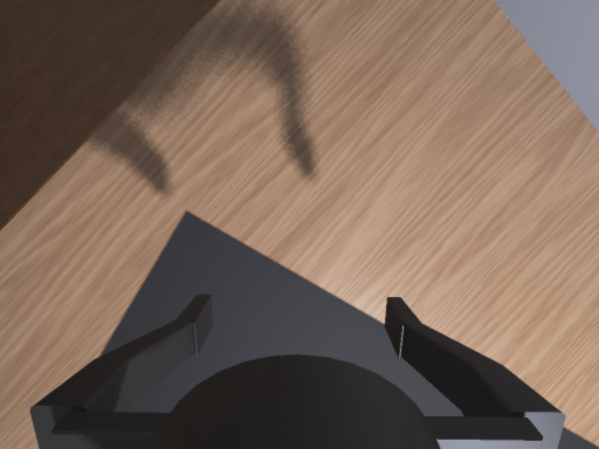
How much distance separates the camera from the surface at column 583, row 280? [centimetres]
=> 22.1cm
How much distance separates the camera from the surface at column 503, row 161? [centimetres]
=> 20.6cm
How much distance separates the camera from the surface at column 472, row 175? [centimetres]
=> 20.4cm
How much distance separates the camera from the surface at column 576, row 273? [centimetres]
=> 22.0cm
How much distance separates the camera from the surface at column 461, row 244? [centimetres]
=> 20.8cm
